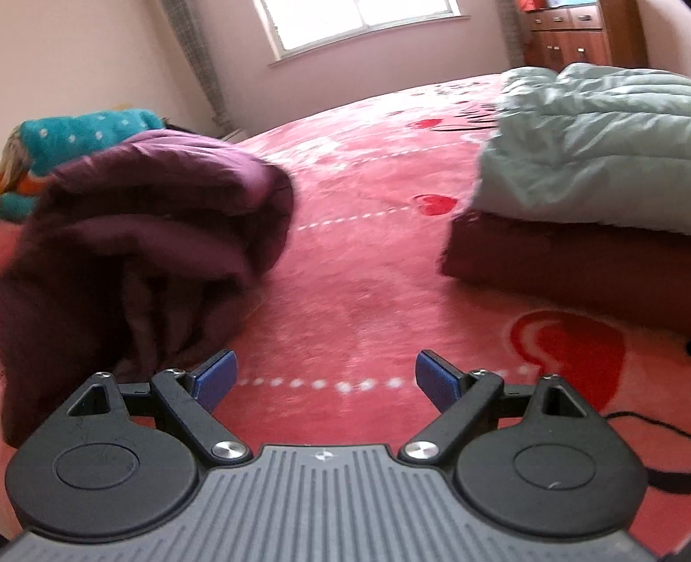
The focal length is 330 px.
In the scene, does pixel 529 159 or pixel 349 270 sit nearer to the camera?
pixel 529 159

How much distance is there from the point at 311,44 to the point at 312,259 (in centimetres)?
212.6

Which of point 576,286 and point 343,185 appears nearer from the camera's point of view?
point 576,286

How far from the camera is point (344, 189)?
489mm

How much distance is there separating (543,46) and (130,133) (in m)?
2.13

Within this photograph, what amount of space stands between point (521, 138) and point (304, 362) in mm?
235

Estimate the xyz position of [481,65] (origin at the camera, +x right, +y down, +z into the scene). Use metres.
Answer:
(0.894, -1.433, 1.697)

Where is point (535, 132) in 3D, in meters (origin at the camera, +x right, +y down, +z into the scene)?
(0.135, -0.107, 0.188)

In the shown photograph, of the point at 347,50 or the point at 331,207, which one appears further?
the point at 347,50

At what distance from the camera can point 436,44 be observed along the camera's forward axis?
1672mm

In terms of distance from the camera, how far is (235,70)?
189.6cm

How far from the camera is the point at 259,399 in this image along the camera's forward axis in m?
0.23

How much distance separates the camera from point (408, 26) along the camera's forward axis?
5.345ft

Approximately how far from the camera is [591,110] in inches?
6.46

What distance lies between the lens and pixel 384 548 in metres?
0.04

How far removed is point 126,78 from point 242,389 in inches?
86.62

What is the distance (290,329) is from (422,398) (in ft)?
0.44

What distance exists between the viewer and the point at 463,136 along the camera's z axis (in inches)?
20.67

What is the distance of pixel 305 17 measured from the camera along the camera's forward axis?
67.28 inches

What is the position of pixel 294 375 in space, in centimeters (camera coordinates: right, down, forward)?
(-3.9, 7.2, 24.0)

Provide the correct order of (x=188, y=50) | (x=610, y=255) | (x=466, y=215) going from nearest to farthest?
1. (x=610, y=255)
2. (x=466, y=215)
3. (x=188, y=50)

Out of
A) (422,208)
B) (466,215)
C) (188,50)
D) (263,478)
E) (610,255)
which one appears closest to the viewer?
(263,478)

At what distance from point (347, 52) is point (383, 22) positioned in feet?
1.10
